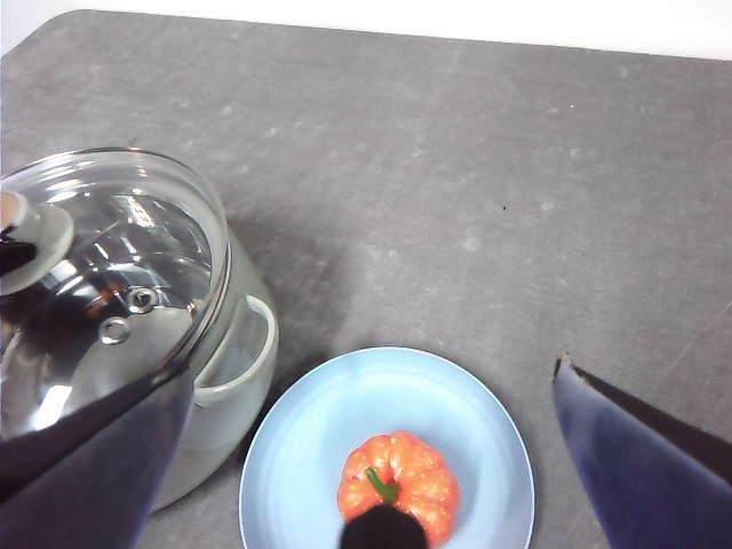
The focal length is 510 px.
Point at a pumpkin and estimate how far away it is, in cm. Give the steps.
Position in the image: (400, 482)
Endpoints: (344, 466), (458, 502)
Apparent size = √((458 − 344)² + (502 − 466)²) = 120 px
Physical size ≈ 7.4 cm
Distance = focal length × physical size ÷ apparent size = 510 × 7.4 ÷ 120 = 31.4 cm
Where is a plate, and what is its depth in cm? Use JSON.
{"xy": [310, 435], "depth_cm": 39.5}
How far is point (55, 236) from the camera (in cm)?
30.7
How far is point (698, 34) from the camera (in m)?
0.592
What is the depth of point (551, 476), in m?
0.365
